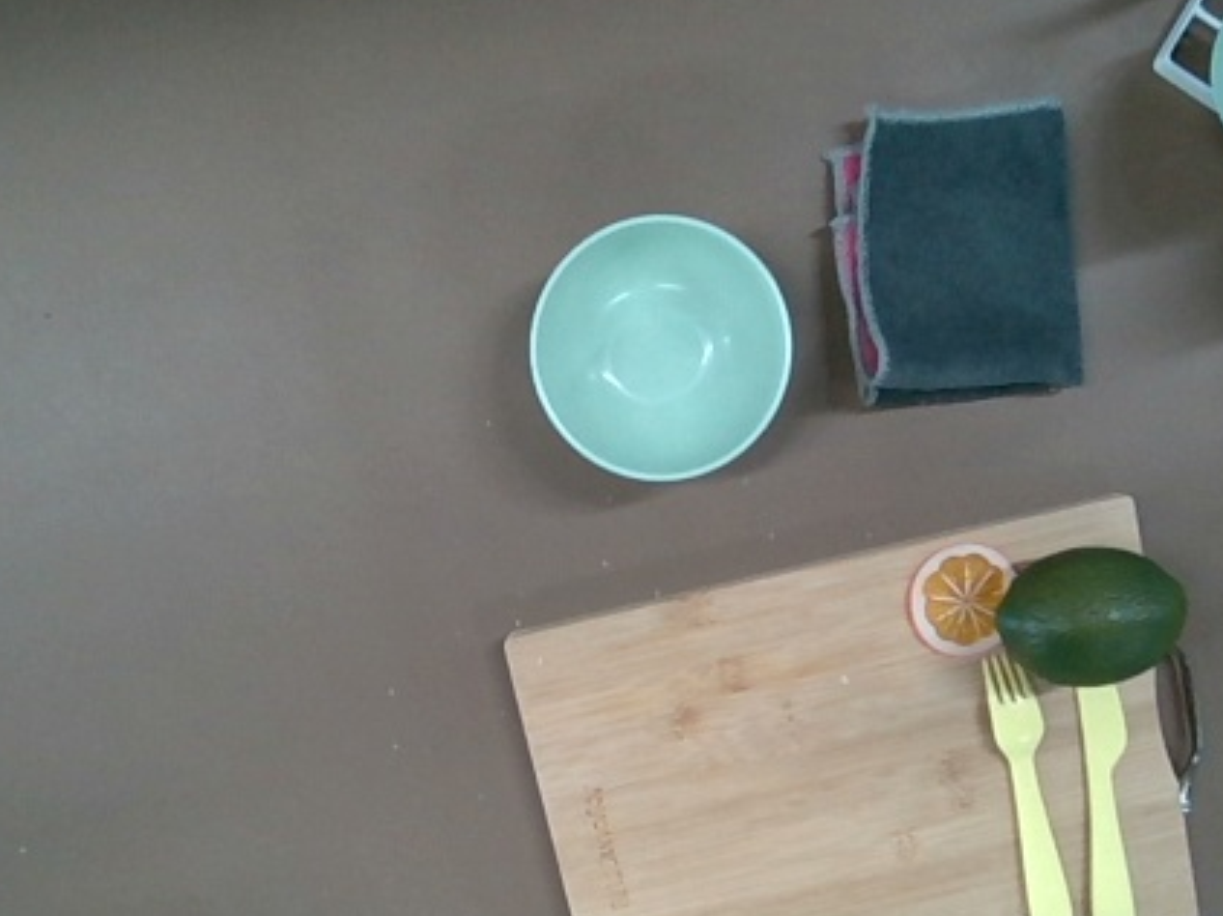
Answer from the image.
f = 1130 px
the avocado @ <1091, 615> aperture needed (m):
0.08
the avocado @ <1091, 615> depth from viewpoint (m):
0.51
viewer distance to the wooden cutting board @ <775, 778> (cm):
58
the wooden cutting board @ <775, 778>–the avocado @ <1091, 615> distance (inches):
7
